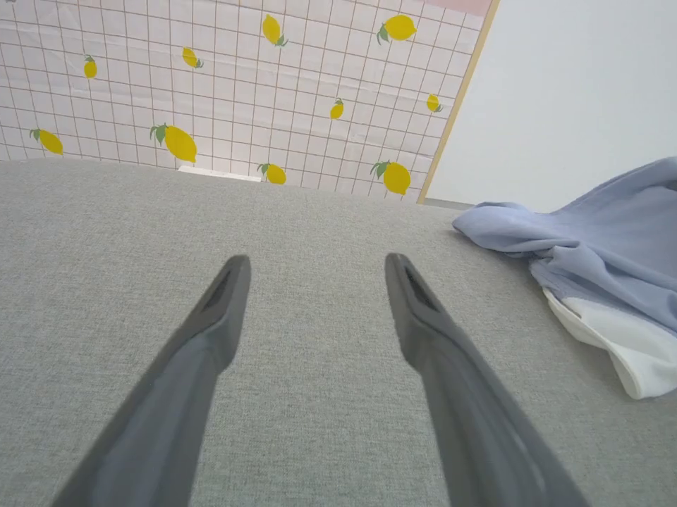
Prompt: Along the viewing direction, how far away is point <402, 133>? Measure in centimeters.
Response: 91.9 cm.

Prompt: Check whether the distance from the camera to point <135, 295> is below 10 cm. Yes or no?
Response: No.

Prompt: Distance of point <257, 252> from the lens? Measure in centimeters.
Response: 29.8 cm.

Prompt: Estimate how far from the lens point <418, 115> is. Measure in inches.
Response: 35.2 in.

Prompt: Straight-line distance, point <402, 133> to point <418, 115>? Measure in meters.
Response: 0.059 m.

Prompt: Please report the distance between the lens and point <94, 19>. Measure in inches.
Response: 26.8 in.

